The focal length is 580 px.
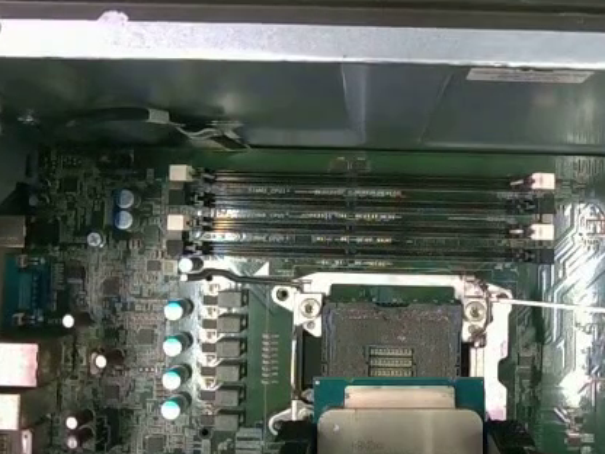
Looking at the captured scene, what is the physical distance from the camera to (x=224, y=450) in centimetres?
25.4

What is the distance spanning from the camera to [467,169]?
243 millimetres

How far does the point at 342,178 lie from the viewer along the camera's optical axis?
249 millimetres

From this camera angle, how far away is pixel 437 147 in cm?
24.1

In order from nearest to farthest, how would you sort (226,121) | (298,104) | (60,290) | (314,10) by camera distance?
(314,10) → (298,104) → (226,121) → (60,290)

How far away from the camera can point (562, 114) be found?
0.174m

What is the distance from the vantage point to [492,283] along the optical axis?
24.2 centimetres

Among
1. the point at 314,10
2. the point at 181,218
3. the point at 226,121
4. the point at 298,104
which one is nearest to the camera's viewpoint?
the point at 314,10

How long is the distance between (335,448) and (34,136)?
159 millimetres

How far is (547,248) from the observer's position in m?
0.225

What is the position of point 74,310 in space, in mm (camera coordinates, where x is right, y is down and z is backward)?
(-98, 36, -263)

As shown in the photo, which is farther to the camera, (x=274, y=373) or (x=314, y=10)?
(x=274, y=373)

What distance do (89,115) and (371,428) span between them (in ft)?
0.456

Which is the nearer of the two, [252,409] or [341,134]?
[341,134]

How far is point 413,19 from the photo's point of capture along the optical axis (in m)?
0.100

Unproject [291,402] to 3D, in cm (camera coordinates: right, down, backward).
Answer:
(-0.4, 7.5, -24.8)

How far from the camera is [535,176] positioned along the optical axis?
22.5 centimetres

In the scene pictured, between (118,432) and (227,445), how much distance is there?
48 millimetres

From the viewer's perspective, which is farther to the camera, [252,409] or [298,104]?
[252,409]

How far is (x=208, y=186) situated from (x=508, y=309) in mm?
139

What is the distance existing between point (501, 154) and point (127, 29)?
0.590 feet

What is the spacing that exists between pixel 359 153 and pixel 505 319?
96 mm

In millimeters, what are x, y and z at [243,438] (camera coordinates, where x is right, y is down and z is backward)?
(-25, 91, -253)
